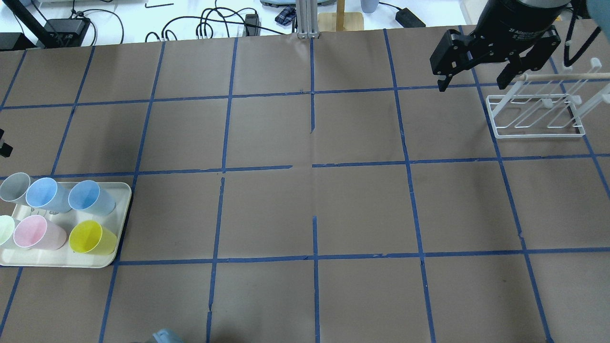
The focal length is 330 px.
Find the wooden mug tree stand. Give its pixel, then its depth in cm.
(340, 20), 113.7 cm
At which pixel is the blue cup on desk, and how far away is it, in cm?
(368, 6), 118.1 cm
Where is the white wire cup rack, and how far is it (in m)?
(541, 108), 0.904 m
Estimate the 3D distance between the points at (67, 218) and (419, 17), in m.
1.244
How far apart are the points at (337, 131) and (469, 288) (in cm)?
49.7
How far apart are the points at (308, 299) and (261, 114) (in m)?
0.516
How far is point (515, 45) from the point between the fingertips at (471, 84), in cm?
12.6
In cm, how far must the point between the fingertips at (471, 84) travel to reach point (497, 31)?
13.6
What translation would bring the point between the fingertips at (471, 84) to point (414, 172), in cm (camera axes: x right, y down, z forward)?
2.4, 13.7, 34.6
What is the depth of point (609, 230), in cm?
77.3
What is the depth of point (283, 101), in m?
0.980
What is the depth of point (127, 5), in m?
1.301
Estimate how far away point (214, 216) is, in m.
0.838
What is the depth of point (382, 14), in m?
1.207
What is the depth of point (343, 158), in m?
0.888
